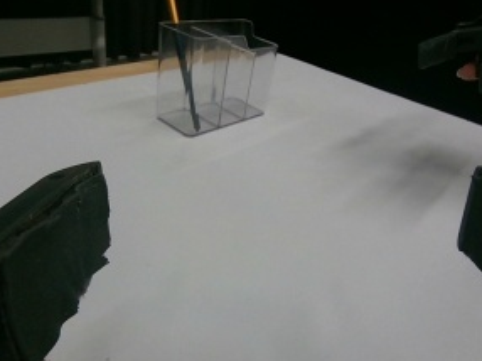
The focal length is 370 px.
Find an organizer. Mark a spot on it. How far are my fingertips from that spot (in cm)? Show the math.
Where the fingertips would meet: pixel (280, 190), depth ≈ 11.4 cm
Organizer: pixel (216, 59), depth ≈ 35.7 cm
Ahead = object depth − fingertip depth = 35.7 − 11.4 = 24.3 cm
Right of the fingertips ≈ -4.2 cm
Down from the fingertips ≈ -11.1 cm
Distance = √(ahead² + right² + down²) = √(24.3² + (-4.2)² + (-11.1)²) = 27.0 cm
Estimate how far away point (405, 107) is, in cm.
58.3
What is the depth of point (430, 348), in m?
0.211
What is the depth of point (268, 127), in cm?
43.3
